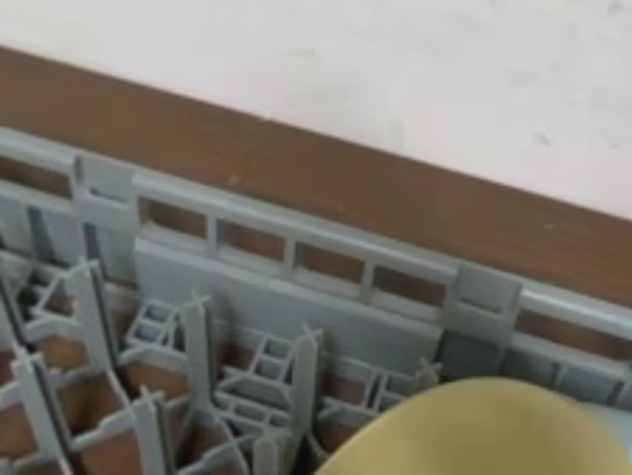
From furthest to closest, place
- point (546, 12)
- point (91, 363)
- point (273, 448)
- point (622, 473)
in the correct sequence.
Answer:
1. point (546, 12)
2. point (91, 363)
3. point (273, 448)
4. point (622, 473)

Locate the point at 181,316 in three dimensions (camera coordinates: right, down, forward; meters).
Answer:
(-0.071, 0.043, 0.491)

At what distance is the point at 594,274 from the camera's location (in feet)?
1.813

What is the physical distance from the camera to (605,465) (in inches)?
11.24

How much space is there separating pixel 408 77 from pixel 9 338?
0.900 ft

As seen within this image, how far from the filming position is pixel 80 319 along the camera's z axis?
18.33 inches

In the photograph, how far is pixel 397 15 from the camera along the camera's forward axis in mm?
536

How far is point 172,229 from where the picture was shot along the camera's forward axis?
18.68 inches

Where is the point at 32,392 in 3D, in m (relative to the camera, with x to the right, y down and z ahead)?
(-0.125, 0.069, 0.405)

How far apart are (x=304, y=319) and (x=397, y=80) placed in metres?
0.177

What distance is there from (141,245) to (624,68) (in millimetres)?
282

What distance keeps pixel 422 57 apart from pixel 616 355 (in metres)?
0.214

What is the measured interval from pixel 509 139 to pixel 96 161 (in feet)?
0.841

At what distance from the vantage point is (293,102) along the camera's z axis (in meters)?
0.605

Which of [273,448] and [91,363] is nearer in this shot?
[273,448]

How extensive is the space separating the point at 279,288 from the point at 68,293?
12.8 cm

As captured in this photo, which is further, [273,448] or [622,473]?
[273,448]

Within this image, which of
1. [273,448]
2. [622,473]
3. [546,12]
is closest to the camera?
[622,473]

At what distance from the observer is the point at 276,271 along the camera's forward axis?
1.508 feet

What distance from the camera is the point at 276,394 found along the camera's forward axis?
1.528ft

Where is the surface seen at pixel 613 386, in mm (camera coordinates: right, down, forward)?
(145, 72, 432)

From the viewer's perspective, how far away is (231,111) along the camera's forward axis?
625mm
